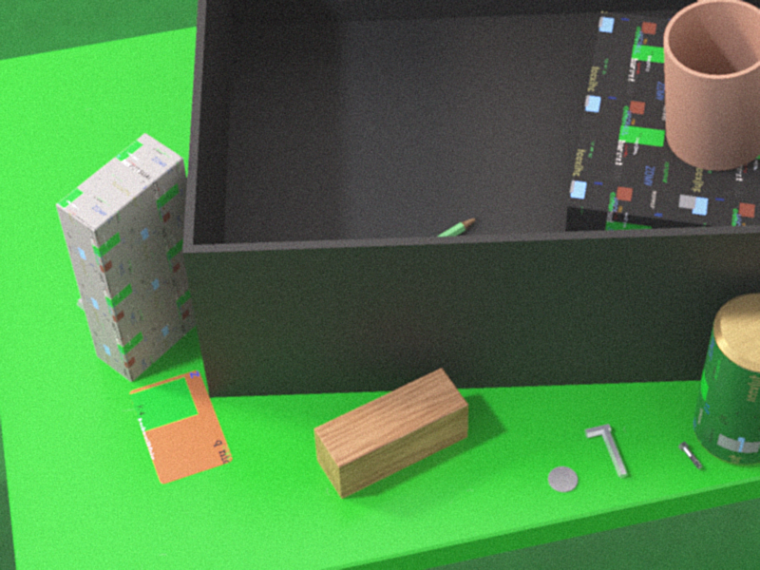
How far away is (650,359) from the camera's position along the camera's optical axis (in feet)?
3.994

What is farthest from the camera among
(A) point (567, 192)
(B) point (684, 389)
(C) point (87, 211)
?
(A) point (567, 192)

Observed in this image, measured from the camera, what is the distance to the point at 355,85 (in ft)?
4.702

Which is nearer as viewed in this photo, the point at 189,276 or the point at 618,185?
the point at 189,276

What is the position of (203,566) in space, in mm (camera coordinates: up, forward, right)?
(-194, 1156, -121)

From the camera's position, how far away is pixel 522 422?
48.10 inches

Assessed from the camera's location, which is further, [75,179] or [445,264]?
[75,179]

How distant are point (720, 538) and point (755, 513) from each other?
54 mm

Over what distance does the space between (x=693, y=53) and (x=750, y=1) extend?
209 mm

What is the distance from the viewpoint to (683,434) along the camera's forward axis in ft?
3.976

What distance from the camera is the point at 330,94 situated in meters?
1.427

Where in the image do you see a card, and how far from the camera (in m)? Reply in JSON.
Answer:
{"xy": [180, 427], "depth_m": 1.226}

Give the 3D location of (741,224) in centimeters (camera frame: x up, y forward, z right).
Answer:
(4.5, 126.6, 27.2)

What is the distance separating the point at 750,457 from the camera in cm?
118.2

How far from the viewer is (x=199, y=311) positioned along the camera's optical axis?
3.800 ft

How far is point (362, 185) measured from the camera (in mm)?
1363

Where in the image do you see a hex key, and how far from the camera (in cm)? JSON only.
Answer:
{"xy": [610, 446], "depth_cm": 120.0}

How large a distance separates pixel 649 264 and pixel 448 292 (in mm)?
137

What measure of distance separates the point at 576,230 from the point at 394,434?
24.5cm
